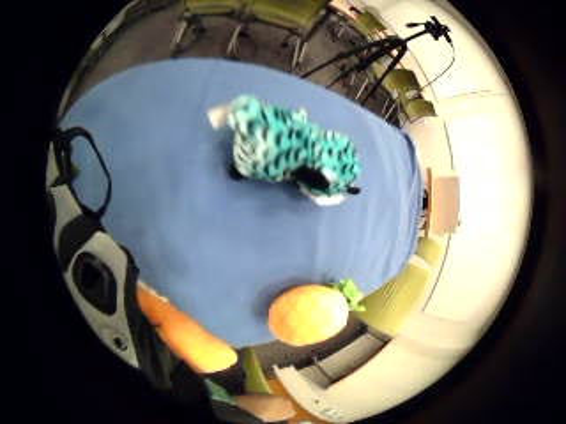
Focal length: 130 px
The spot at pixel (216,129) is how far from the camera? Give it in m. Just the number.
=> 0.13
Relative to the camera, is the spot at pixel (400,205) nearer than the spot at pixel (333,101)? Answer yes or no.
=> No
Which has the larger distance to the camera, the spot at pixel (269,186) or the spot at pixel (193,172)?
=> spot at pixel (269,186)
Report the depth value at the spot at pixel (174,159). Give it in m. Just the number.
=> 0.11
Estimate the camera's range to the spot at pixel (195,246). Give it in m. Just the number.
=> 0.12
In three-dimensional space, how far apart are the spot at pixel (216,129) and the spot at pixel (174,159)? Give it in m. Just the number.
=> 0.06
